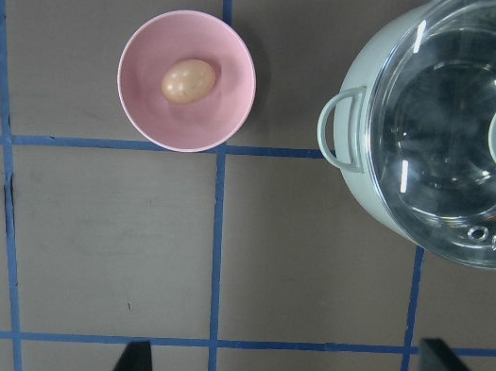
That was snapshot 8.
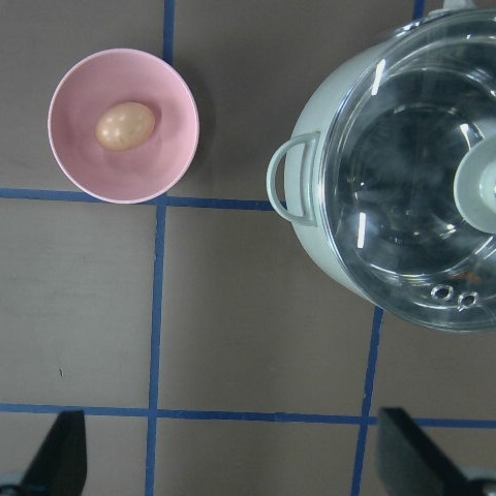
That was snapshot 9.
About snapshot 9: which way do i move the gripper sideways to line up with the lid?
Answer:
right
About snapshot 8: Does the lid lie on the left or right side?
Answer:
right
